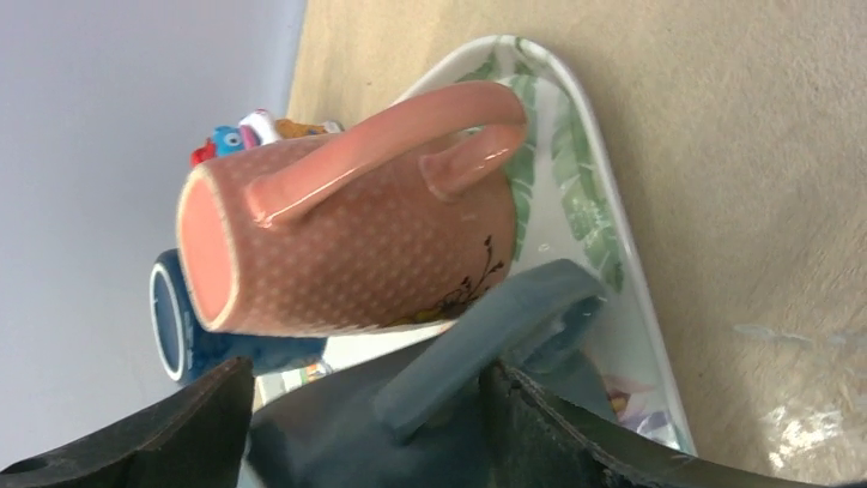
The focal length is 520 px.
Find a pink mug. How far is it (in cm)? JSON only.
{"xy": [346, 228], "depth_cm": 15.3}
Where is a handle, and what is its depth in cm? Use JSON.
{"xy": [470, 104], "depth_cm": 13.5}
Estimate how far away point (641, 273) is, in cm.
14.6
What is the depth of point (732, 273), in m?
0.140
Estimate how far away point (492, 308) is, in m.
0.132
